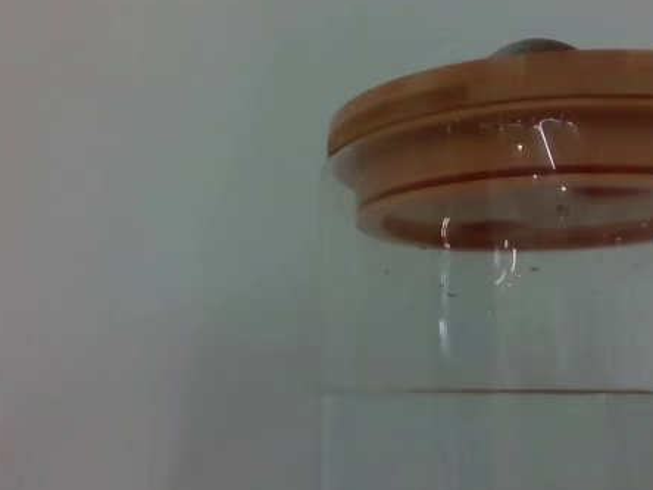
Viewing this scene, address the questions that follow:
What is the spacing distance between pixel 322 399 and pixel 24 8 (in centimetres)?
21.8

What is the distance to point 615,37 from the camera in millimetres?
442

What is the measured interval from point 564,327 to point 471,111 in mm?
73

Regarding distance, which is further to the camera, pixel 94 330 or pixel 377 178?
pixel 94 330

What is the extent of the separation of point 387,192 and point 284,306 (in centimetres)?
13.6

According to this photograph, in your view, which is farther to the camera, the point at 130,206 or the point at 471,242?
the point at 130,206

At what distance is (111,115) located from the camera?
15.81 inches

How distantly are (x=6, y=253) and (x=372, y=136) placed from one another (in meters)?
0.193

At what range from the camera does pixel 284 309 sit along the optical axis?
0.395 metres

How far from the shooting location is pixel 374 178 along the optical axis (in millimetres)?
276

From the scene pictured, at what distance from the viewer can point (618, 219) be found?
0.882 ft

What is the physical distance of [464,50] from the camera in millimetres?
430

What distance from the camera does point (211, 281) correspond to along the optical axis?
0.394 metres

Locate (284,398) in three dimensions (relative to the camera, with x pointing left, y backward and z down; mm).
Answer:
(18, -389, 66)

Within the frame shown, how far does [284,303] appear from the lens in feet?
1.298

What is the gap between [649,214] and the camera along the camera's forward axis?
266 millimetres

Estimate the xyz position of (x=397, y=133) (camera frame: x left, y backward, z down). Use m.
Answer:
(-0.021, -0.260, -0.033)

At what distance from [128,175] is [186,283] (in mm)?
54

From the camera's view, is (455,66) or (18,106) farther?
(18,106)

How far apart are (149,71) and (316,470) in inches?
7.55

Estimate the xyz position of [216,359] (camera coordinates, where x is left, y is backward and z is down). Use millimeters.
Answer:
(47, -388, 49)
